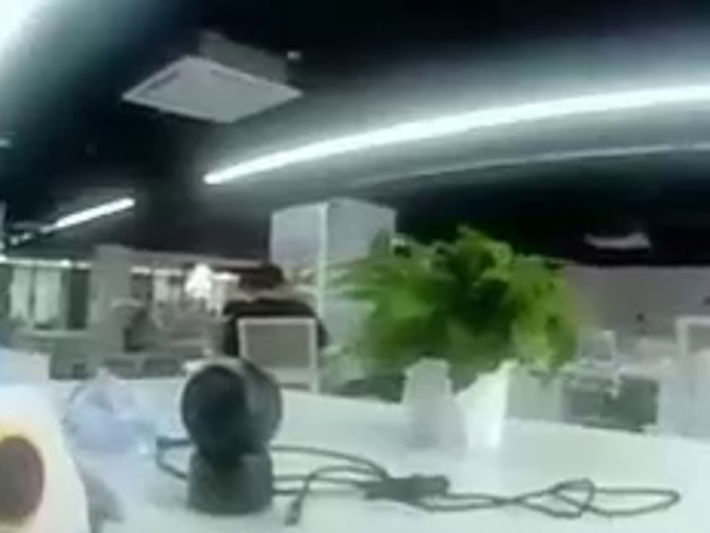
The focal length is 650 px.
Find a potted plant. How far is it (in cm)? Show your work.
Location: (463, 307)
Edge pixels: (395, 373), (552, 266)
Size in pixels = sqrt((552 - 395)^2 + (373 - 266)^2) = 190 px
Real size: about 26.0 cm
Distance from the camera = focal length * real size / size in pixels = 650 * 26.0 / 190 = 88.9 cm
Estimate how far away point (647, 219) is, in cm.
488.9
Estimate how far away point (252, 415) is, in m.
0.558
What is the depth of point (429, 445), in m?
0.921
